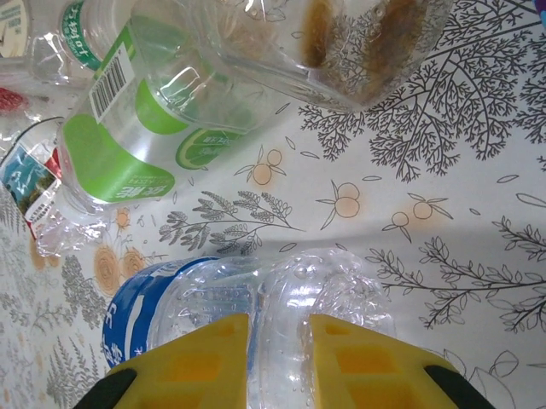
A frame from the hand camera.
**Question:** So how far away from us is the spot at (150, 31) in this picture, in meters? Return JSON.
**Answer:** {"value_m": 0.124}

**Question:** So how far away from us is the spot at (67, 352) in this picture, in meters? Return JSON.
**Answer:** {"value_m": 0.329}

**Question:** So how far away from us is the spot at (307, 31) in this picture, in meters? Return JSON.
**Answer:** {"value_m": 0.145}

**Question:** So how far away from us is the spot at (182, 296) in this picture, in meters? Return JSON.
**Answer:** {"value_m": 0.133}

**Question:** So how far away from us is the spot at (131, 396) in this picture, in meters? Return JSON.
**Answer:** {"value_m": 0.054}

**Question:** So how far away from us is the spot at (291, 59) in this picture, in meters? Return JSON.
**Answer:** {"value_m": 0.152}

